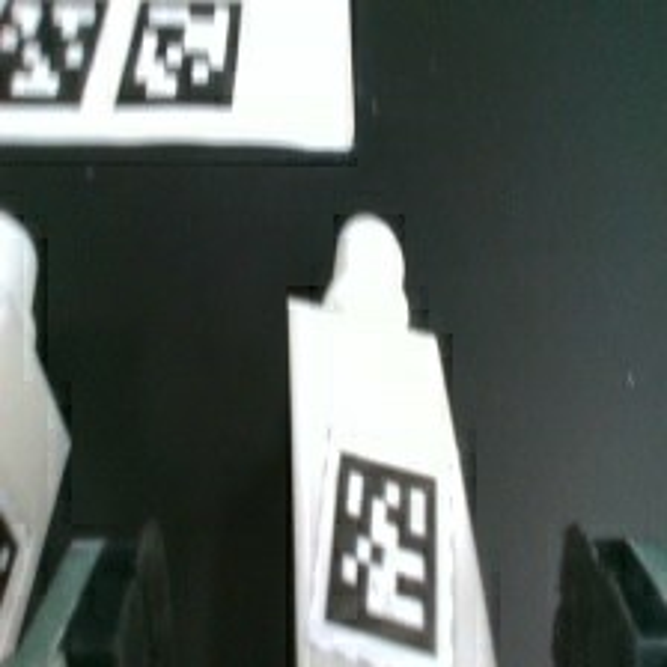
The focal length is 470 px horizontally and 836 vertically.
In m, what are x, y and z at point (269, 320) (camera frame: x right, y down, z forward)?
(-0.023, -0.001, 0.155)

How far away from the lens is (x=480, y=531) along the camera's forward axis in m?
0.13

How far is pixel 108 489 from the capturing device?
13.1 cm

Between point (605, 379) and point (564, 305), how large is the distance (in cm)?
1.9

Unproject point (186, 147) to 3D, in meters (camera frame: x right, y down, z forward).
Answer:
(-0.060, -0.040, 0.186)

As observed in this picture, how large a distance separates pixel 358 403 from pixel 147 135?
0.13 meters

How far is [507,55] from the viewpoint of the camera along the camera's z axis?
21.5 centimetres

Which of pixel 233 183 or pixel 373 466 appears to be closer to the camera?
pixel 373 466

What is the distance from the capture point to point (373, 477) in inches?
3.72

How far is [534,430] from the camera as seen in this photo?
14.2 centimetres

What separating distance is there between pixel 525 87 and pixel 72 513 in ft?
0.63

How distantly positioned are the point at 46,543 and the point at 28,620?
1.2 centimetres

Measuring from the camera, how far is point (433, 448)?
97 mm

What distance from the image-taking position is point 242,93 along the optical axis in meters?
0.20

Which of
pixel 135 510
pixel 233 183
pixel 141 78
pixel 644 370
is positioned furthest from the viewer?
pixel 141 78

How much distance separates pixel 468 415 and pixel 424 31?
0.12 m

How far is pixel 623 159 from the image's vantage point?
19.0 centimetres

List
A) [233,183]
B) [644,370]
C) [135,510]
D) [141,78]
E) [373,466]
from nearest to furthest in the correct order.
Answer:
1. [373,466]
2. [135,510]
3. [644,370]
4. [233,183]
5. [141,78]

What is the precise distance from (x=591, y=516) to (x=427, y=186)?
86 mm

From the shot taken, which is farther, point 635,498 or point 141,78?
point 141,78

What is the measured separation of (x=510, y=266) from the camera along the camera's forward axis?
16.6cm

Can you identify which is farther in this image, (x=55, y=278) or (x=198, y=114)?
(x=198, y=114)

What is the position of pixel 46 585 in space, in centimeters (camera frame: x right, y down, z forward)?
(-7.5, 3.7, 12.1)
